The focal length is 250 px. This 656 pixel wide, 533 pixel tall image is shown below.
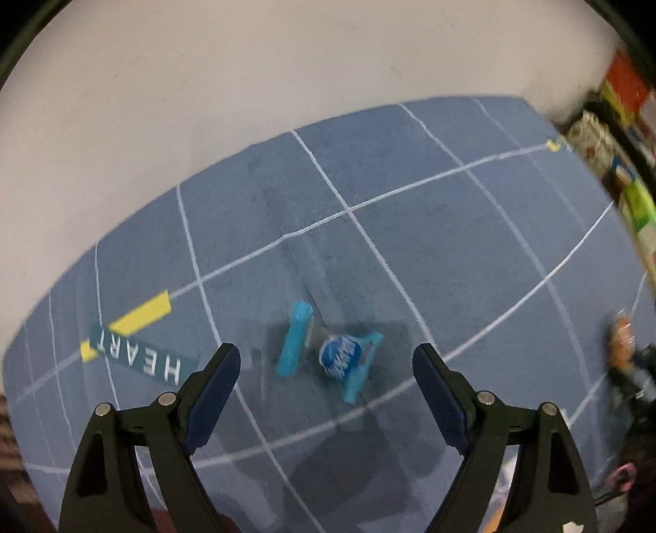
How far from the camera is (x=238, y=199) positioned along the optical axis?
0.634 ft

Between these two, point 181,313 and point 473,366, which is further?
point 181,313

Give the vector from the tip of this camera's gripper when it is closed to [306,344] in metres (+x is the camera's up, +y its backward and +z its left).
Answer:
(-0.006, -0.022, 0.012)

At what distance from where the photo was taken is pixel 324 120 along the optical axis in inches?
8.73

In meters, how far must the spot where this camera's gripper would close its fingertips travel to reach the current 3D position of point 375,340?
0.035

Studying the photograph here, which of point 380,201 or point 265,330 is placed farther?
point 380,201

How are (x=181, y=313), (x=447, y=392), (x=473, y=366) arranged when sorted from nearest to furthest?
(x=447, y=392) → (x=473, y=366) → (x=181, y=313)

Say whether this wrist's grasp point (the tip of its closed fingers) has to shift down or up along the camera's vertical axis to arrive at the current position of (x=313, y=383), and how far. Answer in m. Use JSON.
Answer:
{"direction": "down", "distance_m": 0.029}

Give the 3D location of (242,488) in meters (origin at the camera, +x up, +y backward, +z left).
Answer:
(-0.140, -0.118, 0.056)

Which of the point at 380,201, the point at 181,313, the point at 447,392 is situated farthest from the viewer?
the point at 380,201

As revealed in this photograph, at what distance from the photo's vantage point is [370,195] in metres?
0.188

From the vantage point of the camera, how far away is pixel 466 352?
14.3cm

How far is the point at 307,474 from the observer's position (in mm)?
123

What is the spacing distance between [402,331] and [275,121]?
0.699 ft

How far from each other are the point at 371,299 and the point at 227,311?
9.7 centimetres

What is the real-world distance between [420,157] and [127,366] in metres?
0.314

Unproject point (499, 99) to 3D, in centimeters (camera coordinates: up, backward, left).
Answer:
(27.9, -24.7, -26.7)

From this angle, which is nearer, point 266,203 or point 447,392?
point 447,392

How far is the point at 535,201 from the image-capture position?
18.1 centimetres

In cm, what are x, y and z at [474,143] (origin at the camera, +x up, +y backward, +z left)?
(14.5, -20.8, -15.7)

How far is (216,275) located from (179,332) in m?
0.052

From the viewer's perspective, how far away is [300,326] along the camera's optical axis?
134 mm

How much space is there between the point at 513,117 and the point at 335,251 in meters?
0.345

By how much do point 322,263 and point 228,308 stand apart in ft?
0.233

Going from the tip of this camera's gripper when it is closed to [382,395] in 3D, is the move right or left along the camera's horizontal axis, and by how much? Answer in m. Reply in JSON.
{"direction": "right", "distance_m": 0.034}

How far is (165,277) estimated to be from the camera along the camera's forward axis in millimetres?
175

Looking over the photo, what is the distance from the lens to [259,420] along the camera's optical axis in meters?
0.137
